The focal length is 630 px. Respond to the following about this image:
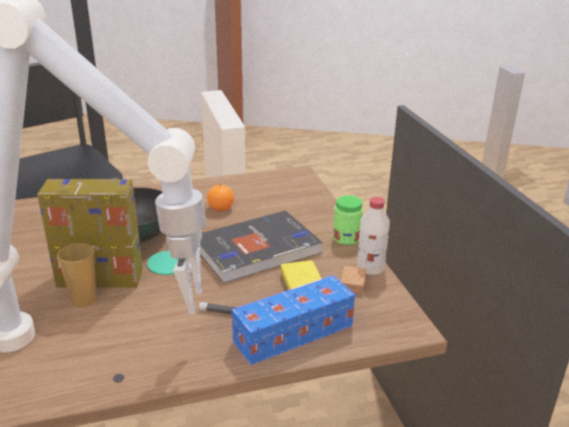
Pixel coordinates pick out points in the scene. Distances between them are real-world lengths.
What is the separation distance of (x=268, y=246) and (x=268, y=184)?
1.143 feet

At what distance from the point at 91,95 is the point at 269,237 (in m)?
0.605

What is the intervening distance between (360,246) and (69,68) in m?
0.689

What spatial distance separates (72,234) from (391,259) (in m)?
1.059

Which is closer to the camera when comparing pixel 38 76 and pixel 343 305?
pixel 343 305

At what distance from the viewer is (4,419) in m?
0.961

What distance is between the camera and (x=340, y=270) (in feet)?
4.353

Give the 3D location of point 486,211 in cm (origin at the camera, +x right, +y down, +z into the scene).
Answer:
(45.1, -0.5, 142.3)

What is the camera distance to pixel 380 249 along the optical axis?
4.228ft

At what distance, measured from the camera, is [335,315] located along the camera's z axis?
1132 millimetres

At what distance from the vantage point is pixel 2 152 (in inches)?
36.06

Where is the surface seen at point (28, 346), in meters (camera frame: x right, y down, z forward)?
(-0.453, 0.236, 1.106)

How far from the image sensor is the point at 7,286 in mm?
1052

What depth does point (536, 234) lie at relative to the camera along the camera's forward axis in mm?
1267

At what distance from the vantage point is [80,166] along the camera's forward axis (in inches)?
102.35

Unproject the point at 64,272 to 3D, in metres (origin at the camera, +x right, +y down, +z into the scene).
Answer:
(-0.409, 0.110, 1.161)

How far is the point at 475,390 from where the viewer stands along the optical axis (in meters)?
1.574

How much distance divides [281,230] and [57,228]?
48.1cm

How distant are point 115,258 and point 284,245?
14.03 inches
